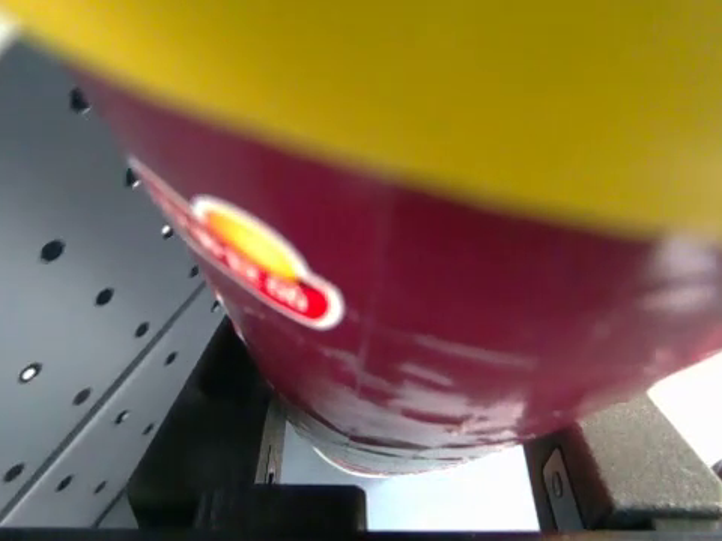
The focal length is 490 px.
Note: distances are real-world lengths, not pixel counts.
<question>Could you work out the distance between the point at (x=60, y=456) and the point at (x=69, y=212)? Roughly is fine. Don't use digits.</question>
<answer>Eight centimetres</answer>
<question>Compute the depth of the point at (x=145, y=218) in camera coordinates. Roughly is fine. Don't use digits.</question>
<answer>Fourteen centimetres</answer>
<question>I'm checking: the point at (x=60, y=456) further than 20 centimetres from the camera?</question>
<answer>No</answer>
<question>What's the range from the camera to the point at (x=0, y=302)? Roughly is fine. Don't use digits.</question>
<answer>Eleven centimetres</answer>
<question>Now determine: the point at (x=69, y=212) or the point at (x=182, y=484), which is farther from the camera?</question>
<answer>The point at (x=69, y=212)</answer>
<question>camera to the point at (x=2, y=441) distance pls
Roughly is fine. Don't use digits.</question>
<answer>Thirteen centimetres</answer>
<question>Judging from the image, how far is the point at (x=145, y=218) from the point at (x=91, y=421)? Roughly is fine. Don't use digits.</question>
<answer>Seven centimetres</answer>
